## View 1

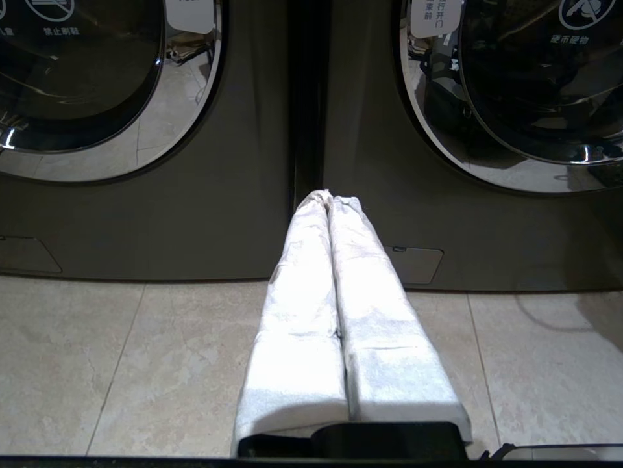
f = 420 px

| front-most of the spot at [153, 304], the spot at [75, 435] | the spot at [75, 435] |
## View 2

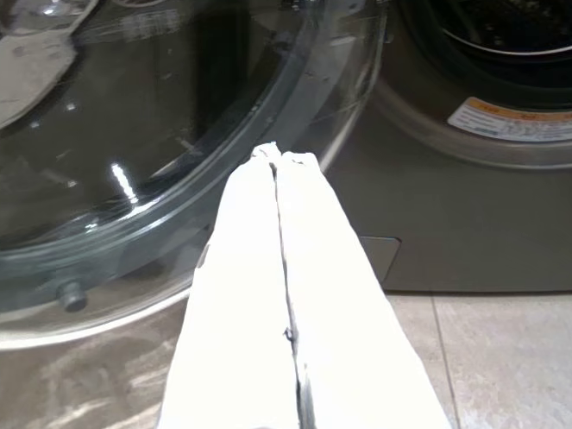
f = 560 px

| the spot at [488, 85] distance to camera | 60 centimetres |
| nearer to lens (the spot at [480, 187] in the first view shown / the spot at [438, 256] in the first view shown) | the spot at [480, 187] in the first view shown |
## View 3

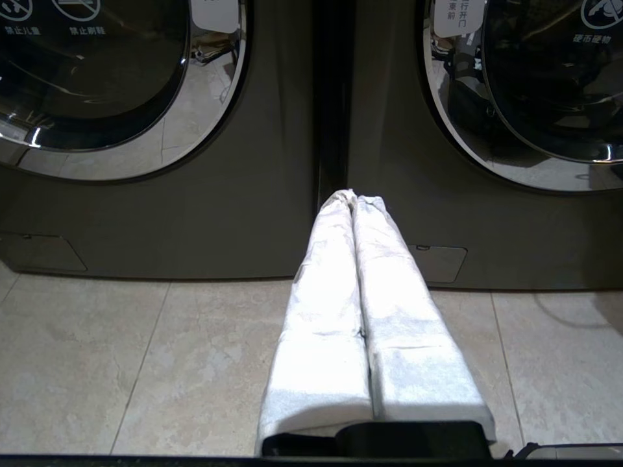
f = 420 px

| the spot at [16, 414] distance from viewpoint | 76 centimetres |
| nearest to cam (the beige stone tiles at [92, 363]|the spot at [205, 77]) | the spot at [205, 77] |
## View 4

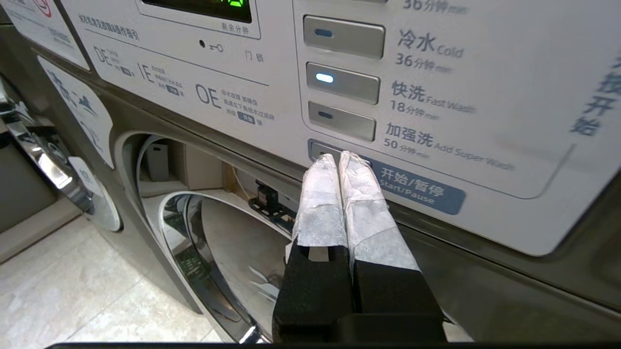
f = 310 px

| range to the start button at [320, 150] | 14 centimetres |
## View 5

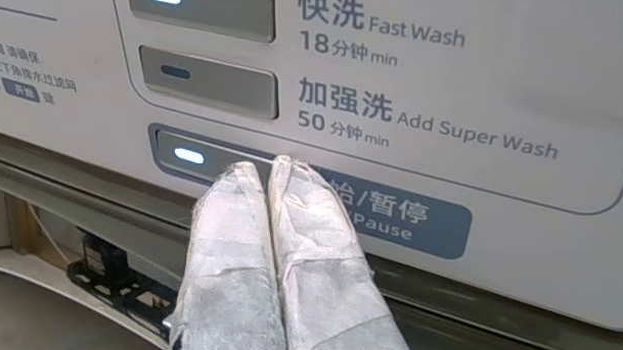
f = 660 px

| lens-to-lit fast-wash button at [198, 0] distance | 11 centimetres |
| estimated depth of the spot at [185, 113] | 13 centimetres |
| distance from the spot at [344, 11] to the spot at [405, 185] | 3 centimetres |
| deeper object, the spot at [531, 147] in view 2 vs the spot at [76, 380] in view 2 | the spot at [76, 380] in view 2 |
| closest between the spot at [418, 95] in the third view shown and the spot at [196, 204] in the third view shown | the spot at [418, 95] in the third view shown |
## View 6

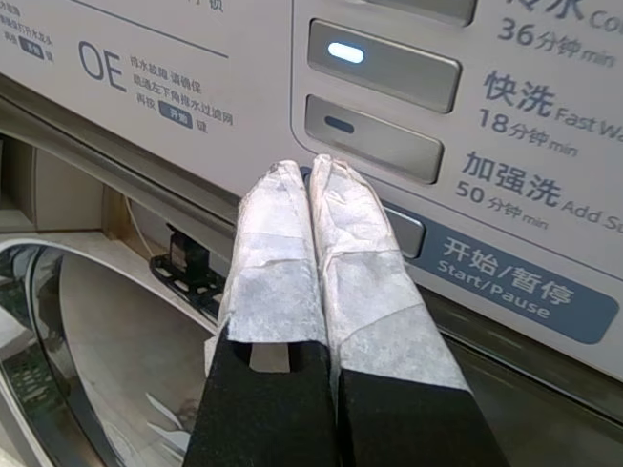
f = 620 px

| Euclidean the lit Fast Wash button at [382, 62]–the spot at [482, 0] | 2 centimetres |
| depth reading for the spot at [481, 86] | 10 centimetres |
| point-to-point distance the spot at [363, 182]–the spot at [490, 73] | 3 centimetres |
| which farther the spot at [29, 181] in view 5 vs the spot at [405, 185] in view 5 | the spot at [29, 181] in view 5 |
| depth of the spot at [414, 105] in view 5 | 11 centimetres |
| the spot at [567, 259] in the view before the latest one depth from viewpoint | 12 centimetres |
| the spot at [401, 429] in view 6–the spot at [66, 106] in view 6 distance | 14 centimetres |
